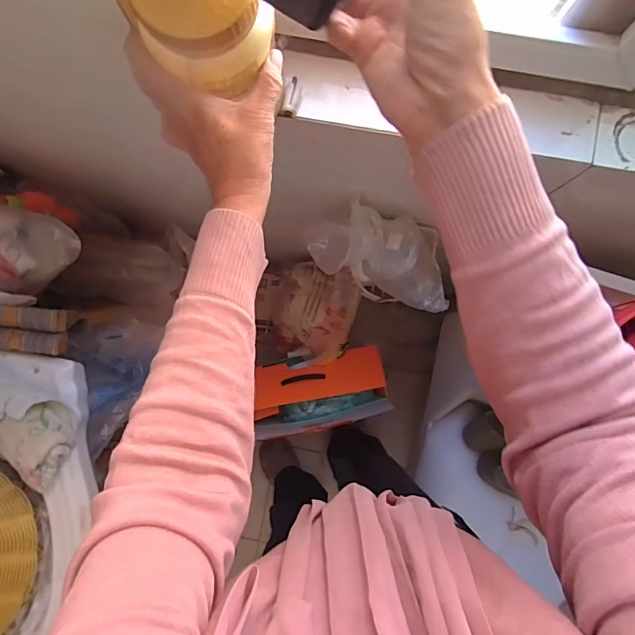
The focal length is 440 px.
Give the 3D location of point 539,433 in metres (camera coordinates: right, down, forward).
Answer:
(0.139, 0.073, 0.279)

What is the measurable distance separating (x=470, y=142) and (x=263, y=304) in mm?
1018

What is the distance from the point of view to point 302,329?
105.1 centimetres

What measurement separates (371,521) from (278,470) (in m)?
1.02

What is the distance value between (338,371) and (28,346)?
0.66m

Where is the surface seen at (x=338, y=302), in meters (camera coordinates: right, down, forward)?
(0.050, -0.035, 1.051)

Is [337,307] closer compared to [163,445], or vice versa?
[163,445]

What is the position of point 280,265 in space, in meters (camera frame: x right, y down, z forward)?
(-0.093, -0.133, 1.128)

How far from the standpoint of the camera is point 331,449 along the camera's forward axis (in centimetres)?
126.5

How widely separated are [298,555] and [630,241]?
1.22 metres

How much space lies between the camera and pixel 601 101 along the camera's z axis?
1.459ft

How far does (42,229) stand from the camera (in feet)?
2.21

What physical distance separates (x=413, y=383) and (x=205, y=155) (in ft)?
4.07

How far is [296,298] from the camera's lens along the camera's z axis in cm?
107.1

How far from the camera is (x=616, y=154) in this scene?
44.7cm

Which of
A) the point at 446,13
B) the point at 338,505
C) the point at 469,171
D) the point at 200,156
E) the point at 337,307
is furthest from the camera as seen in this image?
the point at 337,307

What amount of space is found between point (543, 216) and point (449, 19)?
4.59 inches

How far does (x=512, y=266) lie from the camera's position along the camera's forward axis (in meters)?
0.26

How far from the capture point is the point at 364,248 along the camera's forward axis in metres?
0.62

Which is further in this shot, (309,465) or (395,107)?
(309,465)

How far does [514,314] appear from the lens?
0.883ft

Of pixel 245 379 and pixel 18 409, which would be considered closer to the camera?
pixel 245 379

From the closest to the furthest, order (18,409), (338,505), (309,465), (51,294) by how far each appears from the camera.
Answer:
(338,505) < (18,409) < (51,294) < (309,465)
